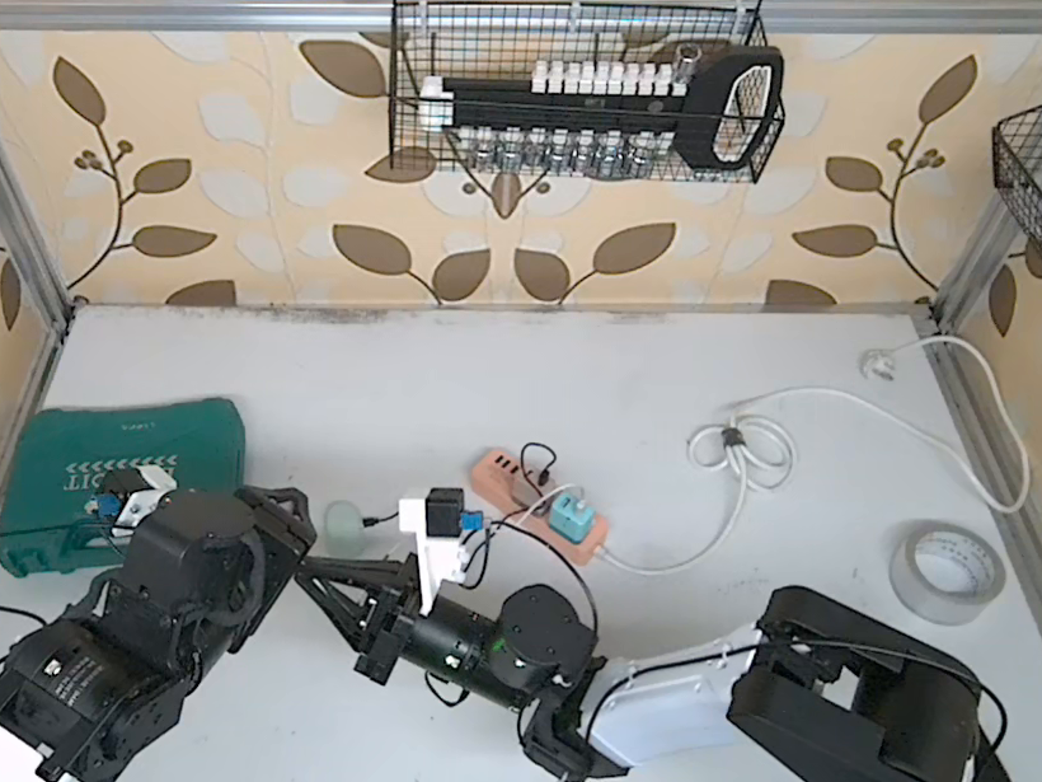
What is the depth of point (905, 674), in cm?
52.2
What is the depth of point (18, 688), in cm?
48.9
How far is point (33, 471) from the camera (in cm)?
102.1
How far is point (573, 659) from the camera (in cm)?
64.1
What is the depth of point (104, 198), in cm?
113.6
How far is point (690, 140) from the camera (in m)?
0.876
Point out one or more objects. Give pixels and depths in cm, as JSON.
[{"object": "black white socket set", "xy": [713, 106], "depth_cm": 84.8}, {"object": "white tape roll", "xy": [947, 574], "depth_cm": 97.4}, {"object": "white power strip cord", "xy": [742, 452], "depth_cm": 103.4}]
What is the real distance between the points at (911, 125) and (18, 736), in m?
1.059
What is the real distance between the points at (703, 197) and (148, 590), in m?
0.852
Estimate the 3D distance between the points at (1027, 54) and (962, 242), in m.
0.255
